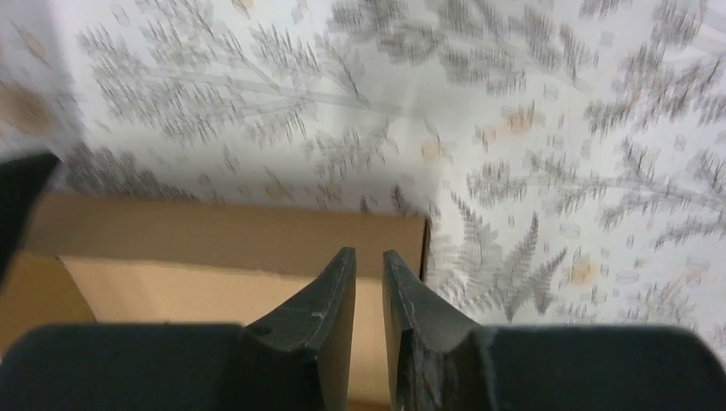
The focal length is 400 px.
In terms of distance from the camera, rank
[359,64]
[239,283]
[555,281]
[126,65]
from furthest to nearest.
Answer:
[239,283] → [555,281] → [126,65] → [359,64]

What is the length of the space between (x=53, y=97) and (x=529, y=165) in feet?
0.822

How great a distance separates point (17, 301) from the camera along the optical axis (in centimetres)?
25.6

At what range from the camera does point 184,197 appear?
23.7cm

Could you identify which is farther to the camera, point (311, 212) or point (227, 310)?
point (227, 310)

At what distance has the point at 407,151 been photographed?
0.639 ft

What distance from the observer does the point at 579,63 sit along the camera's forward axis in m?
0.160

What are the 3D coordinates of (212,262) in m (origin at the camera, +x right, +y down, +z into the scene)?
(-0.074, 0.028, 0.198)

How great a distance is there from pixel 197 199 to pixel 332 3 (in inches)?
5.41

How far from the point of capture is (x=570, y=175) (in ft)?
0.611

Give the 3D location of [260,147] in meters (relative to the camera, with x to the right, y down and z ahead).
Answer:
(-0.054, -0.030, 0.209)

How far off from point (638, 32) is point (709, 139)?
0.059 meters

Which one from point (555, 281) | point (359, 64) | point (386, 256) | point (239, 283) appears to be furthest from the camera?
point (239, 283)

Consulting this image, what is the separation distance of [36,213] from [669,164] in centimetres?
33.6

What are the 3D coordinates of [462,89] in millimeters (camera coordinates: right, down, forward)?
(44, -51, 174)

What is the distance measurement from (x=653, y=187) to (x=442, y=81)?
111 mm

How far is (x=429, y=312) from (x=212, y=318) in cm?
25.0

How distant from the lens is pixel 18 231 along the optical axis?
0.197 m

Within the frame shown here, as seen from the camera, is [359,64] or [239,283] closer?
[359,64]

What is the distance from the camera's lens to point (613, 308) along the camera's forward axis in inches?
8.83

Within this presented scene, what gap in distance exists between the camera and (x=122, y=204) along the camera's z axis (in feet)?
0.781

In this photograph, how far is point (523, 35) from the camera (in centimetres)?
15.8

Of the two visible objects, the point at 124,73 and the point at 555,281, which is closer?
the point at 124,73
